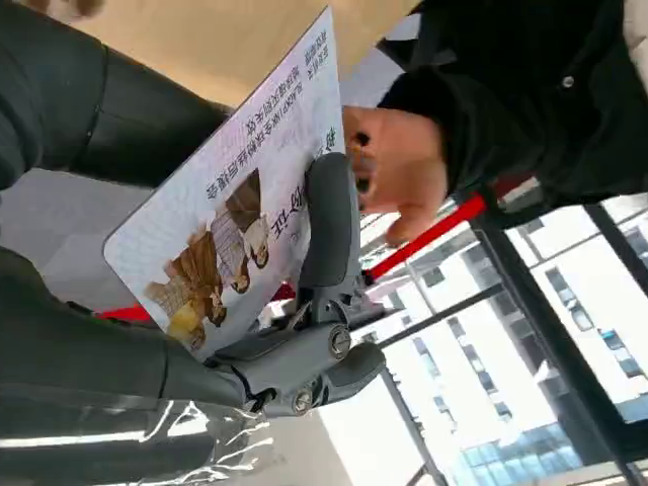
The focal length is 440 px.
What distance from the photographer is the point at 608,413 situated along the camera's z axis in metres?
2.730

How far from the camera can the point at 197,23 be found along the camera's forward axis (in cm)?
39.7

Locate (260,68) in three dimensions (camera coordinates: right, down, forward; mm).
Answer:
(-73, -199, 497)

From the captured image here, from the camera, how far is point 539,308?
2.972m

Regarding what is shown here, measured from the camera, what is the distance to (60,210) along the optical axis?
1765 millimetres

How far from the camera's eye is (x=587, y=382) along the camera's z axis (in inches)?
110.23

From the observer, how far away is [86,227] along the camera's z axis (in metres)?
1.967

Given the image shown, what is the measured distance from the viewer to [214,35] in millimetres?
420

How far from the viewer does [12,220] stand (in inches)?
65.45

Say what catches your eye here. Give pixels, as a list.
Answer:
- white printed card [239, 218]
